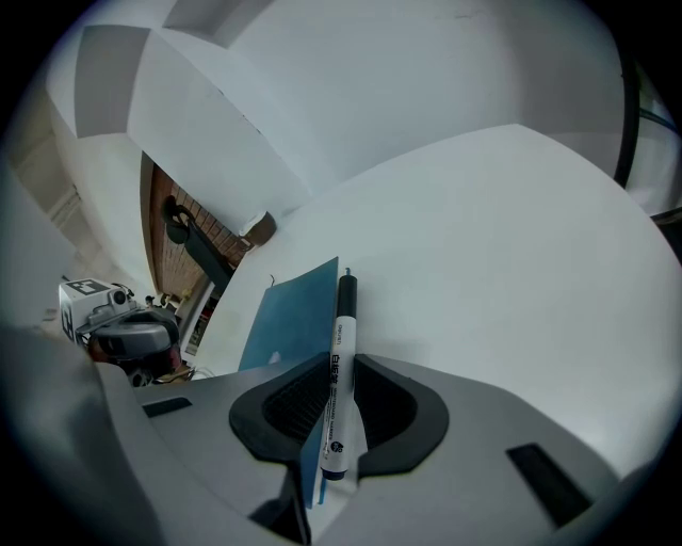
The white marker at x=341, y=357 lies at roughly 0.105 meters from the camera.
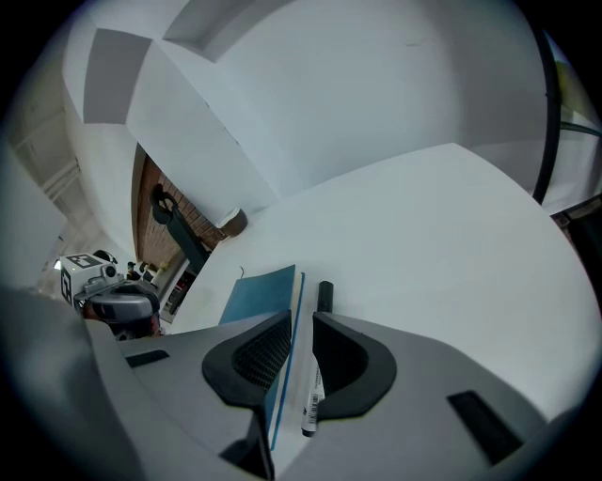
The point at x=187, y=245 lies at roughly 0.594 meters from the camera.
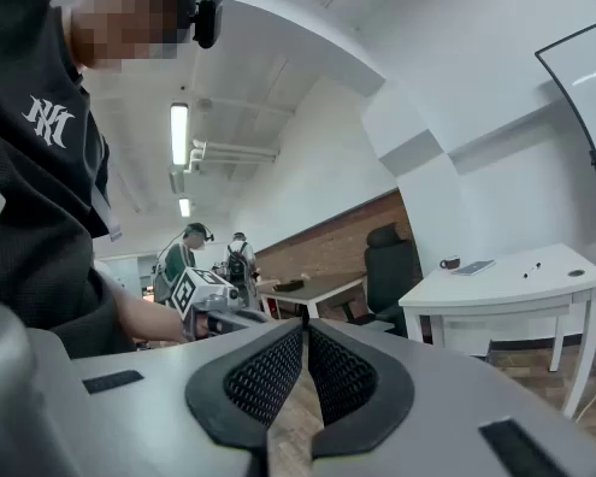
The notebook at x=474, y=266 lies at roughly 0.724 meters from the camera.
